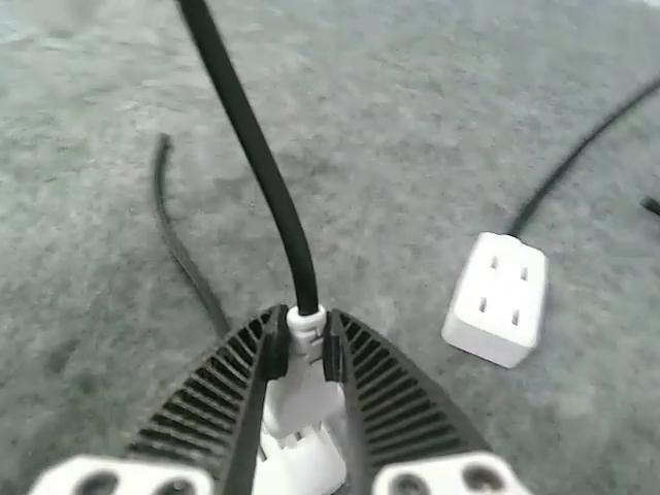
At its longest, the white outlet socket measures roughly 0.05m.
